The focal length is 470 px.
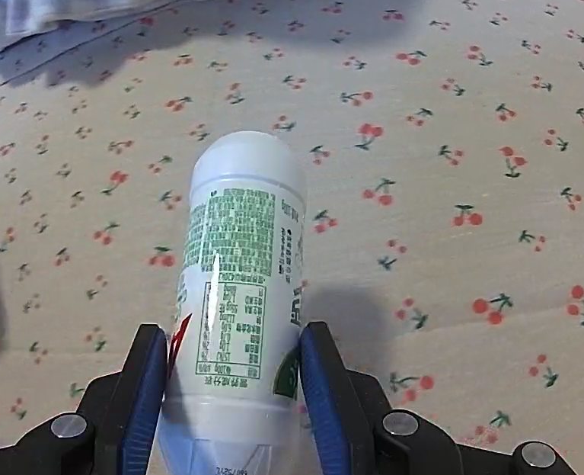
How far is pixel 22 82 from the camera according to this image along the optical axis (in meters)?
0.356

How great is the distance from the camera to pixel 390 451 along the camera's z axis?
0.076 meters

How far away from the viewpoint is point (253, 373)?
103mm

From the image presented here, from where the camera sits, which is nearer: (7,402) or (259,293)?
(259,293)

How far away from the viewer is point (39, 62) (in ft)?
1.166

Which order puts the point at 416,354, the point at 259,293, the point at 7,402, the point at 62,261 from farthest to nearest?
1. the point at 62,261
2. the point at 7,402
3. the point at 416,354
4. the point at 259,293

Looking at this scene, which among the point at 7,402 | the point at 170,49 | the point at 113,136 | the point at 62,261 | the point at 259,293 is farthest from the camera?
the point at 170,49

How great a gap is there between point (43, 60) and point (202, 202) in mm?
335

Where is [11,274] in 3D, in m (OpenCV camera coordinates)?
(-0.171, 0.024, 0.251)

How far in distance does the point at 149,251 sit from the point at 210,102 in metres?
0.104

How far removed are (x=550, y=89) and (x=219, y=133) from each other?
194 millimetres

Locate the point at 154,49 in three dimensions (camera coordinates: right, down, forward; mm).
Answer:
(-102, -142, 326)

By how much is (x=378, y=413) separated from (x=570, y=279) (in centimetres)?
14.2

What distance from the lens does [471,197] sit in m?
0.210

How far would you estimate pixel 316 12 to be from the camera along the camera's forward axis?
0.993ft

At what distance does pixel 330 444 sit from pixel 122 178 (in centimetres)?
22.8

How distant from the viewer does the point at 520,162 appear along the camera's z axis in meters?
0.212

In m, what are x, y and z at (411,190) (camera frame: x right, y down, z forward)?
(0.057, -0.022, 0.219)

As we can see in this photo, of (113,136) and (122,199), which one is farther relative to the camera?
(113,136)

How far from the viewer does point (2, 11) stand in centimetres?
30.8

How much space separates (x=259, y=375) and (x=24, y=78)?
15.23 inches

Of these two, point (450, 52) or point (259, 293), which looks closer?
point (259, 293)

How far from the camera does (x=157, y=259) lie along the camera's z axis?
234mm
